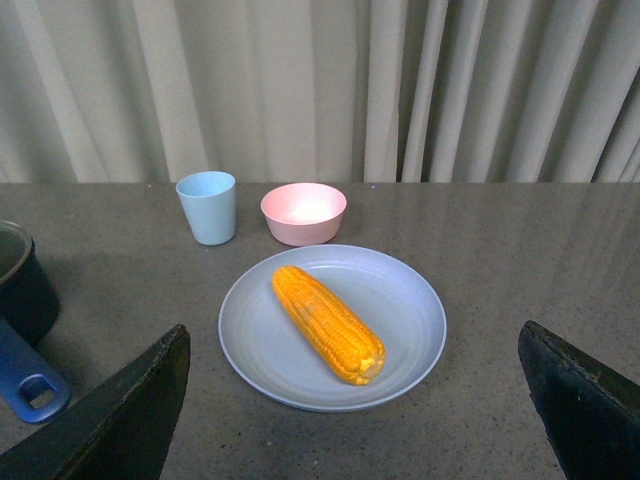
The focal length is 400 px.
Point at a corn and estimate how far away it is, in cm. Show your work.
Position in the image: (338, 335)
Opposite edges: (308, 339), (346, 305)
Size in pixels = sqrt((346 - 308)**2 + (339 - 305)**2) = 51 px
True size ~ 4.9 cm
Depth = focal length * true size / size in pixels = 400 * 4.9 / 51 = 38.4 cm
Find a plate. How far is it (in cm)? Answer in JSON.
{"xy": [396, 302], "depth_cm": 44.5}
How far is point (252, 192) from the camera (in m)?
0.700
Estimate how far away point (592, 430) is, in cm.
7.6
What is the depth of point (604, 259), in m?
0.532
